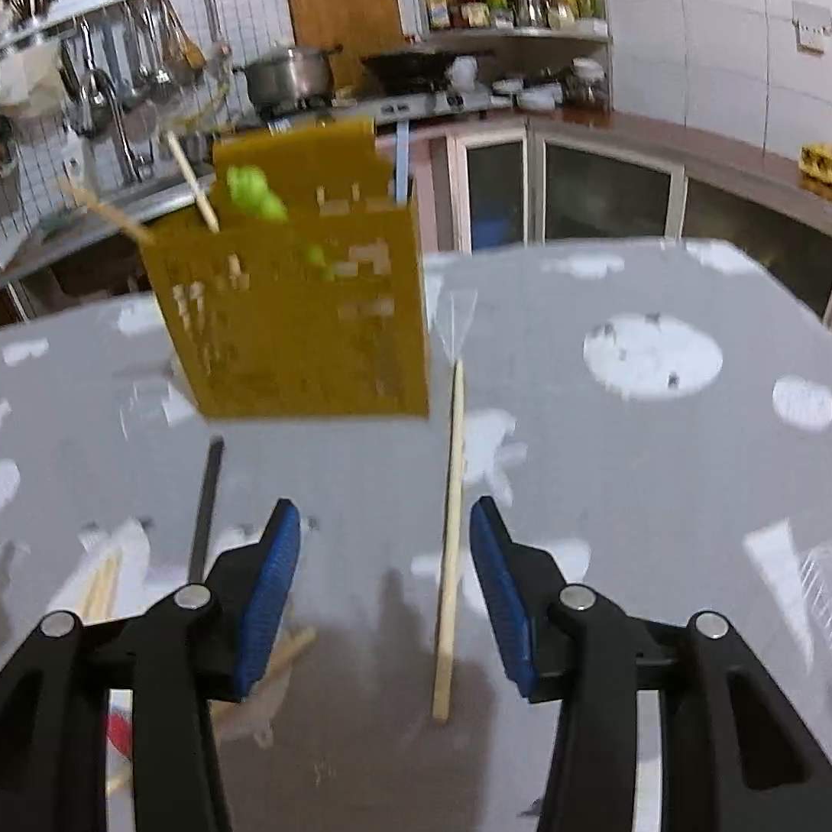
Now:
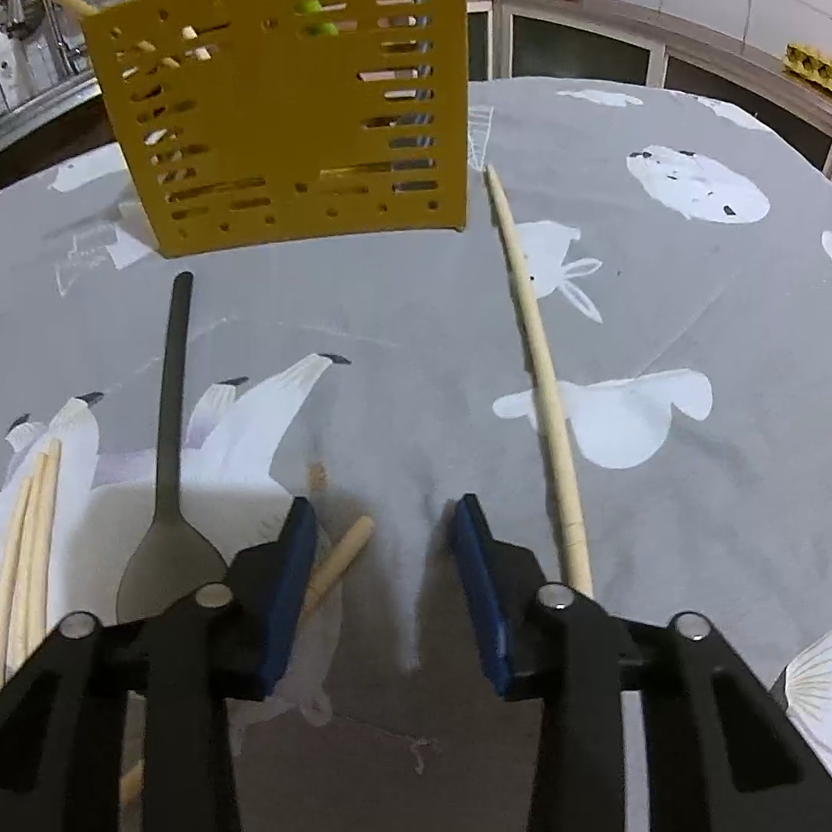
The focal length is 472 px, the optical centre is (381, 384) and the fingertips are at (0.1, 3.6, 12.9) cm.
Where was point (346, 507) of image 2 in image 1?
[303, 623]
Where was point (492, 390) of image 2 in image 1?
[413, 555]
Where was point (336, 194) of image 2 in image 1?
[328, 390]
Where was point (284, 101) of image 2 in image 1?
[288, 324]
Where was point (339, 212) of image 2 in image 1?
[331, 403]
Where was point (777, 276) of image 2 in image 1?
[701, 444]
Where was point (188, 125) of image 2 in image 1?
[220, 331]
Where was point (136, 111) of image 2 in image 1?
[182, 316]
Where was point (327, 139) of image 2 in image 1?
[320, 352]
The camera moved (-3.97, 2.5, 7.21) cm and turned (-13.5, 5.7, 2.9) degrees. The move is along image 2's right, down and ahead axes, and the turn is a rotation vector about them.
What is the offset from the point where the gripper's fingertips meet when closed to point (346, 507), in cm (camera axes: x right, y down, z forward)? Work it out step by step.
In image 1: (303, 623)
Lens distortion: too large to triangulate
Estimated depth: about 12.8 cm
Right of the camera = (x - centre x) * depth / focal length = (346 - 381) * 12.8 / 472 = -0.9 cm
Down from the camera = (y - centre y) * depth / focal length = (507 - 384) * 12.8 / 472 = 3.3 cm
Offset = (right, down, depth) - fingertips = (-0.9, 3.3, 12.8) - (0.1, 3.6, 12.9) = (-1.0, -0.3, -0.1) cm
Would closing now pinch that exact spot? yes
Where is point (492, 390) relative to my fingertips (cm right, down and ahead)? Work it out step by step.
In image 1: (413, 555)
Lens distortion: small
Corrected for the turn = (413, 555) rotated by (13.5, -5.7, -2.9) degrees = (371, 436)
Shift in x = 371 - 492 = -121 px
Pixels from centre = 371 - 381 = -10 px
Depth = (focal length * move right - pixels from centre * move ahead) / shift = (472 * (-3.97) - (-10) * 7.21) / (-121) = (-1873.84 - (-72.1)) / (-121) = -1801.74 / (-121) = 14.9 cm
Right of the camera = (x - centre x) * depth / focal length = (492 - 381) * 14.9 / 472 = 3.5 cm
Down from the camera = (y - centre y) * depth / focal length = (390 - 384) * 14.9 / 472 = 0.2 cm
Offset = (right, down, depth) - fingertips = (3.5, 0.2, 14.9) - (0.1, 3.6, 12.9) = (3.4, -3.4, 2.0) cm
Would closing now pinch that exact spot? no
